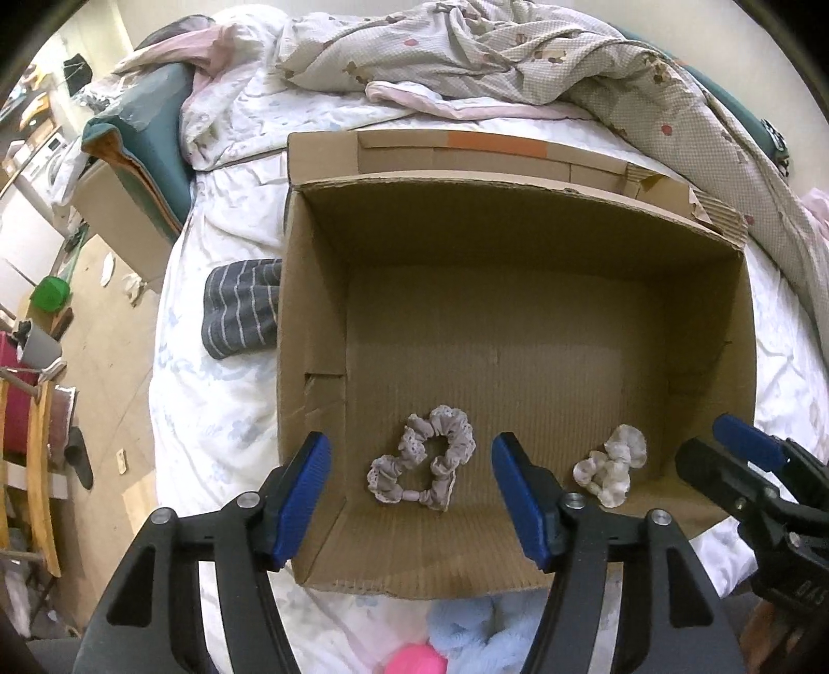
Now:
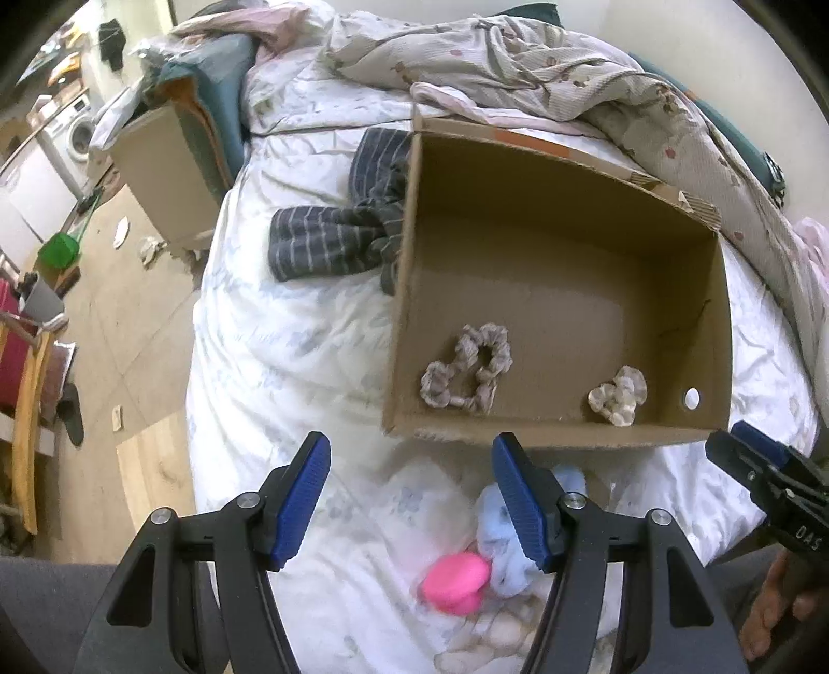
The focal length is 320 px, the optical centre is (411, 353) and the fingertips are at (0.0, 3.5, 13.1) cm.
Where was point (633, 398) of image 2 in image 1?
[628, 470]
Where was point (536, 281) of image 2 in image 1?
[504, 338]
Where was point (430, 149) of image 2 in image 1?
[319, 204]
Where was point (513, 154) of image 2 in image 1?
[441, 188]
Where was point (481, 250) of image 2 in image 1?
[431, 306]
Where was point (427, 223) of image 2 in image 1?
[359, 282]
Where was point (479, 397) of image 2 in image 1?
[435, 492]
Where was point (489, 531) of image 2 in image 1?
[441, 643]
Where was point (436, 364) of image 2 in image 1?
[381, 460]
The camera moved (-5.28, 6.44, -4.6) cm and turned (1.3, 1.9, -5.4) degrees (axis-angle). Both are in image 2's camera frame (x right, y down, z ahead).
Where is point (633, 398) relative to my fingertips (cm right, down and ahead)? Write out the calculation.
Same point in image 1: (628, 470)
Lens distortion: too large to triangulate
Depth by eye ≈ 22.6 cm
Right of the camera ≈ 19.2 cm
Down from the camera ≈ 4.0 cm
Offset = (right, down, depth) - fingertips = (19.2, 4.0, 22.6) - (0.0, 3.5, 13.1) = (19.2, 0.5, 9.5) cm
Would closing now pinch that exact spot? no
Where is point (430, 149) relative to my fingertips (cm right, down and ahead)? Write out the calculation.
Same point in image 1: (319, 204)
Lens distortion: too large to triangulate
Depth by eye ≈ 18.0 cm
Right of the camera ≈ 1.3 cm
Down from the camera ≈ -13.5 cm
Offset = (right, down, depth) - fingertips = (1.3, -13.5, 18.0) - (0.0, 3.5, 13.1) = (1.3, -17.0, 4.9) cm
Would closing now pinch that exact spot? no
